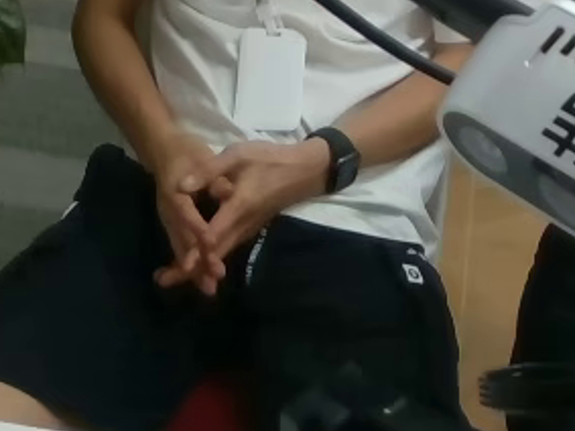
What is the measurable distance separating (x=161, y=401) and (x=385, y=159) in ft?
0.922

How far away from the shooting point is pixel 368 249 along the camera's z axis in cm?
106.3

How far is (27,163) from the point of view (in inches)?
76.26

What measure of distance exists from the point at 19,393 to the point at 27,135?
1.156 metres

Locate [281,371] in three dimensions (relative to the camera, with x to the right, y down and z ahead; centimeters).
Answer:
(-0.5, 12.5, 98.7)

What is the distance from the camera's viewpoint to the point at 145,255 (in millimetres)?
1029

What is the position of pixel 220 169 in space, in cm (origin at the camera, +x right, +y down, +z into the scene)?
(-5.3, -3.6, 97.3)

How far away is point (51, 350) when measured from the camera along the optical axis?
36.52 inches

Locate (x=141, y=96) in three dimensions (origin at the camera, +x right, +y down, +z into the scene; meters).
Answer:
(-0.126, -0.102, 1.078)

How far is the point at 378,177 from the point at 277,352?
0.633ft

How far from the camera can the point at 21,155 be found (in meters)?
1.966

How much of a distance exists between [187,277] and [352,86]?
0.235 m

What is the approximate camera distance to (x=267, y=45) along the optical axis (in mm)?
1059

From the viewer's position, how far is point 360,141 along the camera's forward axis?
40.98 inches

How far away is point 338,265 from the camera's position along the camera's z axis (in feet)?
3.438

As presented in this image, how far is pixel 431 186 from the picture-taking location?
1144 millimetres

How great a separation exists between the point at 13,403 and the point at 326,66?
0.395 metres
